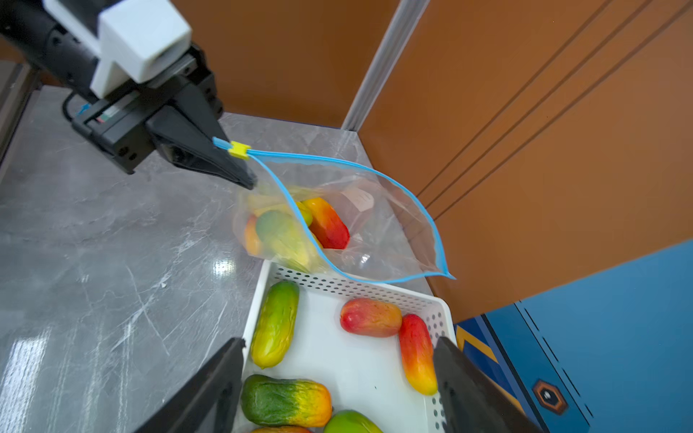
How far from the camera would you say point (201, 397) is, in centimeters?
In this image, the depth of point (201, 397) is roughly 6.8 cm.
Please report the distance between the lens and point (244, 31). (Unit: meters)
From the lens, point (244, 31) is about 0.532 m away.
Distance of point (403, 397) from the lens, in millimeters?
In this image, the depth of point (403, 397) is roughly 407 mm.
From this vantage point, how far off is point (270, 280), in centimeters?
The range from the camera to point (270, 280) is 38.3 cm.
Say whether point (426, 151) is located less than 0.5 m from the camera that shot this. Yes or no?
no
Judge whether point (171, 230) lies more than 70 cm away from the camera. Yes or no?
no
